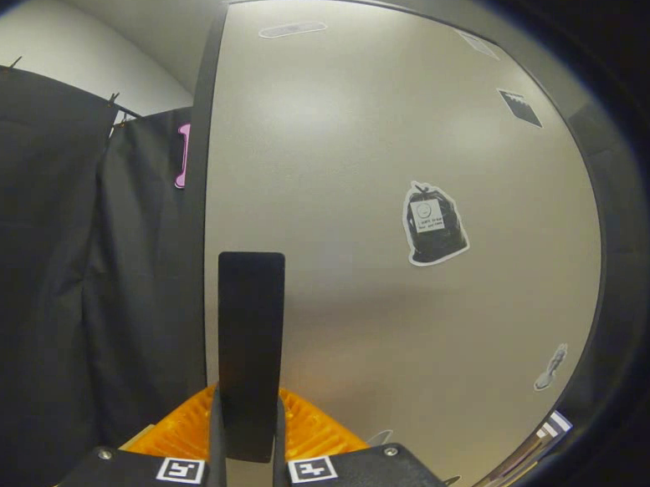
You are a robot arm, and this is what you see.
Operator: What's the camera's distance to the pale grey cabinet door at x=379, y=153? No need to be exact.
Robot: 152 millimetres.
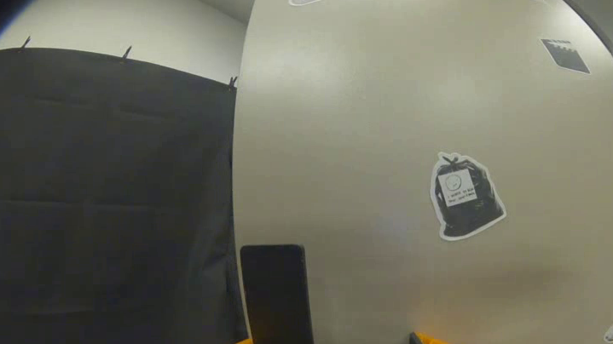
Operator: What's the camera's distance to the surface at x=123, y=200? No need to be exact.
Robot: 758 millimetres.
